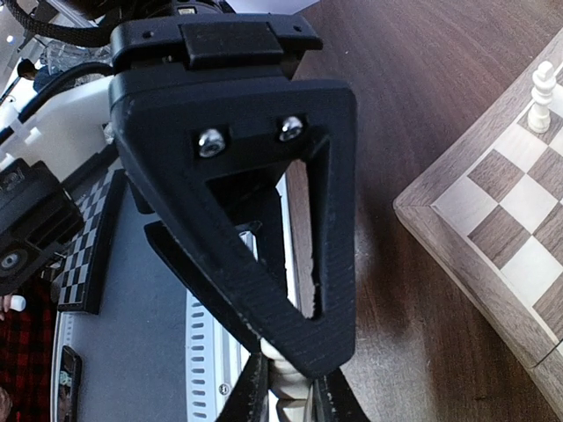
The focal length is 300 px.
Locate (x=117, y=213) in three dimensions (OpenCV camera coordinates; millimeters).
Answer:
(-290, 7, 458)

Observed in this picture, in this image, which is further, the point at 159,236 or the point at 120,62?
the point at 159,236

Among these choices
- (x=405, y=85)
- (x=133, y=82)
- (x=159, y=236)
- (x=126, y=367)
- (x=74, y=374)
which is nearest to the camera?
(x=133, y=82)

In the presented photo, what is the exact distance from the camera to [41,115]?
0.071 meters

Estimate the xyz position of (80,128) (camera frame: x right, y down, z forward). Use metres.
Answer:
(-0.070, -0.027, 0.082)

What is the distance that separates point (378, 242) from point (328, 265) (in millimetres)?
152

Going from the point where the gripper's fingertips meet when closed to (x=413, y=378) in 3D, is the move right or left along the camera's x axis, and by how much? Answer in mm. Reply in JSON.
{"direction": "right", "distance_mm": 81}

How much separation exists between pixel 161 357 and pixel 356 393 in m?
0.211

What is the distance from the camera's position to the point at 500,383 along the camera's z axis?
12.8 centimetres

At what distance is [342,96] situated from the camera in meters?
0.079

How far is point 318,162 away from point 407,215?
12.7 centimetres

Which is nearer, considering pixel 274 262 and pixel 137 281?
pixel 274 262

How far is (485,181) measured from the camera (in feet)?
0.541

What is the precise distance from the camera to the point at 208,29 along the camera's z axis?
68 millimetres

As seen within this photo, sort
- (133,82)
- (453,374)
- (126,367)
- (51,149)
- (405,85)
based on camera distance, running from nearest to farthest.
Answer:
(133,82) < (51,149) < (453,374) < (405,85) < (126,367)

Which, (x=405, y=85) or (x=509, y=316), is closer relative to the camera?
(x=509, y=316)

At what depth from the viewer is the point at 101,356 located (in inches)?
13.14

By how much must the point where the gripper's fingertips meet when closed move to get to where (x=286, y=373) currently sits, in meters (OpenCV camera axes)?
(-0.002, -0.005, -0.011)

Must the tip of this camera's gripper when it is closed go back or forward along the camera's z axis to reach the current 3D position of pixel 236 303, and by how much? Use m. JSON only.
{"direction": "back", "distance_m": 0.027}

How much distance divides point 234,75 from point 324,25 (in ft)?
1.332

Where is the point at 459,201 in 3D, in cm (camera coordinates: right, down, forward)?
(11.2, -0.5, 17.0)

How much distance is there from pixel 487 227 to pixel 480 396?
0.349 ft

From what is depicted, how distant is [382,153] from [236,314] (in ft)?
0.629

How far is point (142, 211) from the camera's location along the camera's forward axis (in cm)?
11.1

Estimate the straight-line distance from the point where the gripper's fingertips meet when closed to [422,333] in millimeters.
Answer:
121

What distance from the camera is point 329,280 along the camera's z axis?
7.4cm

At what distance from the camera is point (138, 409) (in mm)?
260
